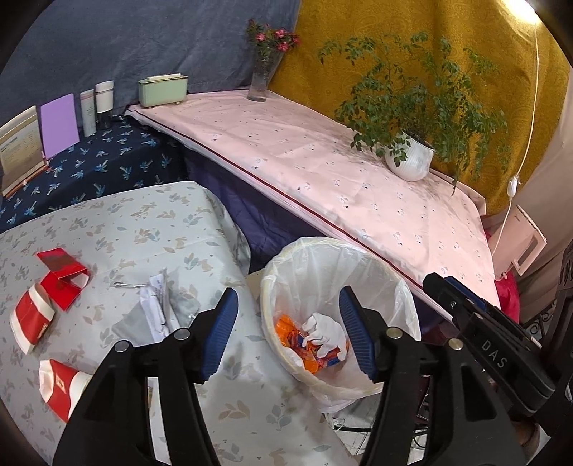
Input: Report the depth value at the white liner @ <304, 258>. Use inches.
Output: approximately 14.5 inches
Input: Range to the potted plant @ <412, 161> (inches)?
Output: approximately 22.4 inches
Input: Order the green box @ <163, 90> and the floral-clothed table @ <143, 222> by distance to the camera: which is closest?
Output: the floral-clothed table
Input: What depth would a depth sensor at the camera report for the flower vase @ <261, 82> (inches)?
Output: approximately 34.6 inches
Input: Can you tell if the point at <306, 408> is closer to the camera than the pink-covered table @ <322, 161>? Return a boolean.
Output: true
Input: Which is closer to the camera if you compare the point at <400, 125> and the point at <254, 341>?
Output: the point at <254, 341>
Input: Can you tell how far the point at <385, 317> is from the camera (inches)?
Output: approximately 13.3 inches
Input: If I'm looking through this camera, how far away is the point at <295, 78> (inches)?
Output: approximately 36.2 inches
